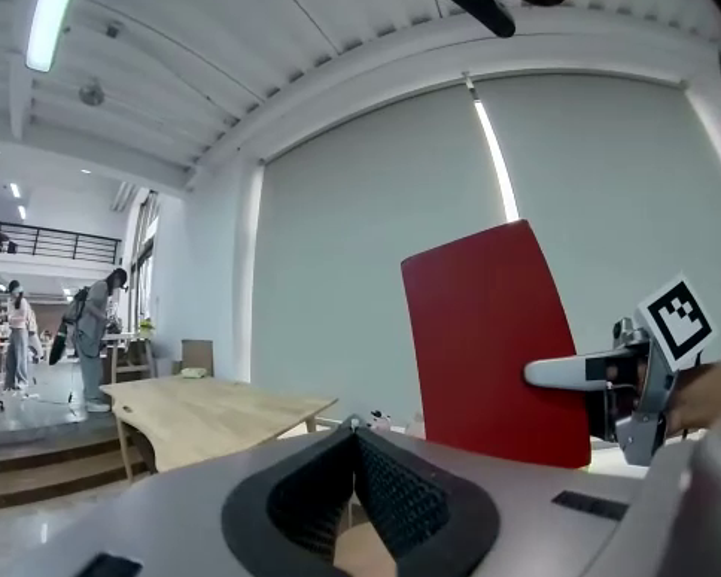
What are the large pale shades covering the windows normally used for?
They are used to block sunlight and give privacy.
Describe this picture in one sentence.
In a bright, white-walled room with large windows covered by shades, a gripper at the right holds up a flat red object, while a wooden table and two people can be seen on the left.
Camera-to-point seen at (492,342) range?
0.7 feet.
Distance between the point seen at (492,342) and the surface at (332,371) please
4.0 feet.
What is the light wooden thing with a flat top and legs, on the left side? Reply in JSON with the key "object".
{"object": "table"}
